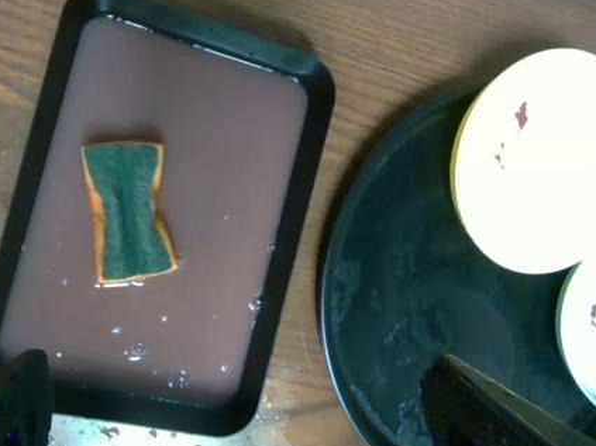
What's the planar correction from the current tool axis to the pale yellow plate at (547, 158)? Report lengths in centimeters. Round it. 27 to the right and 6 down
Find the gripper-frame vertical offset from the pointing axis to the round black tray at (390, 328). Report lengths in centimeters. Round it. 18 down
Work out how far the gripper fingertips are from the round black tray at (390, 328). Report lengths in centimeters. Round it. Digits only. 31
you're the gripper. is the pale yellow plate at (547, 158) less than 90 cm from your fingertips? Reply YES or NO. YES
